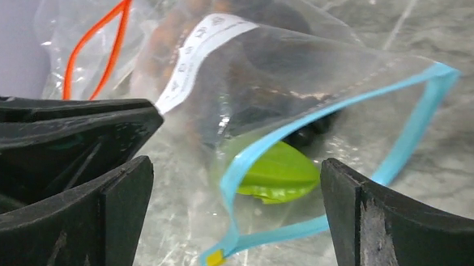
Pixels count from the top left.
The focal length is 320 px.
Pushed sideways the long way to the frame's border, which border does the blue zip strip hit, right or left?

Left

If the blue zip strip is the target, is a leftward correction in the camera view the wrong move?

Yes

